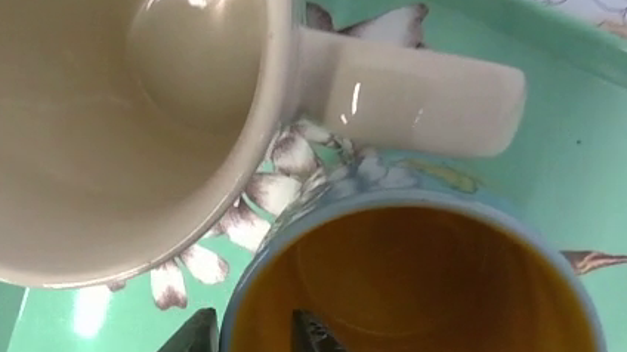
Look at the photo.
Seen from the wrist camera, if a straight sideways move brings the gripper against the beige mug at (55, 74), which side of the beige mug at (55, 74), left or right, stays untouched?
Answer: left
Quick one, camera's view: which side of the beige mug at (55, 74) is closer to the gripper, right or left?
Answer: right
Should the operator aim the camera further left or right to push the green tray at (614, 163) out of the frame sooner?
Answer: left
